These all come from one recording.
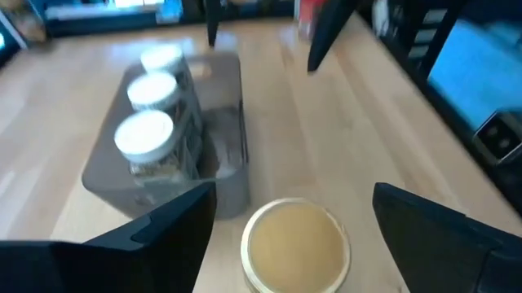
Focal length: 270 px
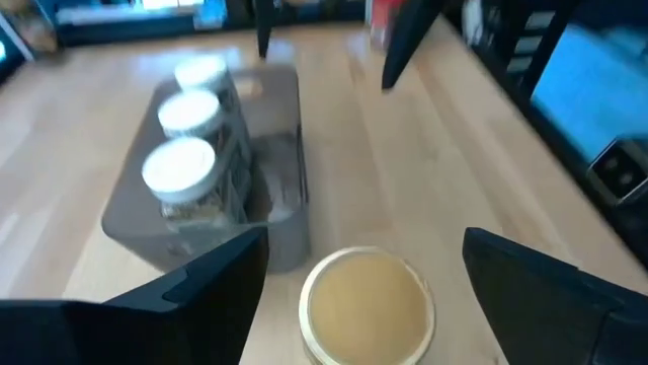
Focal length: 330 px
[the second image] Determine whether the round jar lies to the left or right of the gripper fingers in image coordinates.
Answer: left
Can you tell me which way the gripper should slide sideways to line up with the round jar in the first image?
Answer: left
